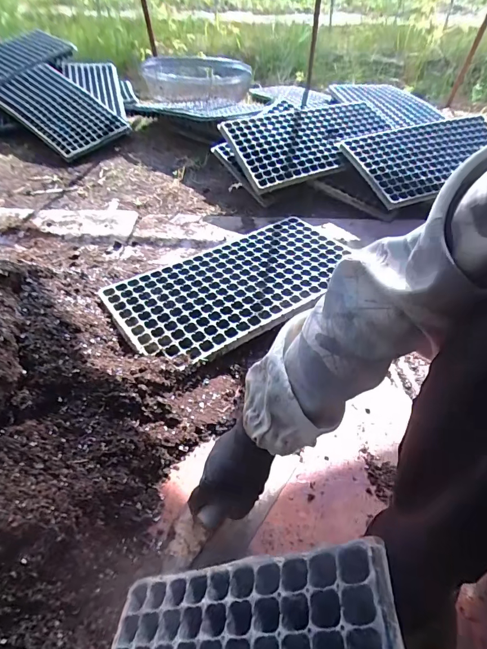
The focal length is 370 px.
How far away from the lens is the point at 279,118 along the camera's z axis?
1166 millimetres

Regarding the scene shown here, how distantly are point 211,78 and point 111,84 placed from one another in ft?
1.57

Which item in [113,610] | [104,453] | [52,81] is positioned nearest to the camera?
[113,610]

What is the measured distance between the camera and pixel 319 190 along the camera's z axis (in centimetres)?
104.7

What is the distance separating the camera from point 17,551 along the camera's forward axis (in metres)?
0.38

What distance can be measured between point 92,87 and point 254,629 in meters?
1.90

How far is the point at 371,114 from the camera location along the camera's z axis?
126.9cm

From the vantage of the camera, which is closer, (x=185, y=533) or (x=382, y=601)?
(x=382, y=601)

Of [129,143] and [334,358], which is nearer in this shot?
[334,358]

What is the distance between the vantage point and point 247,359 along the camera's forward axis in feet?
2.11

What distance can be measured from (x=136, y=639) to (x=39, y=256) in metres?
0.79

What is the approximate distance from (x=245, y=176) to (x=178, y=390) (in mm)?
706

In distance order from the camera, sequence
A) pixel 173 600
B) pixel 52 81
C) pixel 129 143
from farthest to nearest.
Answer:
pixel 52 81
pixel 129 143
pixel 173 600

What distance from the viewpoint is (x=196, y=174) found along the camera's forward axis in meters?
1.24

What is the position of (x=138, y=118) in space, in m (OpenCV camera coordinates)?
(-0.454, -0.892, 1.600)

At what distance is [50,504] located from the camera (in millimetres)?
412

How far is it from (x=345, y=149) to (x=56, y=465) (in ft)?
3.45

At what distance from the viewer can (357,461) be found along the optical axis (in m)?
0.52

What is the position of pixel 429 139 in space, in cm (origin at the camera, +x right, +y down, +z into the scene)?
(55.5, -55.0, 110.5)

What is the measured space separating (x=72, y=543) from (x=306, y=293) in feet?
1.77

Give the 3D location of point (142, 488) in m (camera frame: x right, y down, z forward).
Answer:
(-0.129, 0.209, 0.473)

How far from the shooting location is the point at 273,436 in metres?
0.36

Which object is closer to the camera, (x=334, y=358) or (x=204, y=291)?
(x=334, y=358)
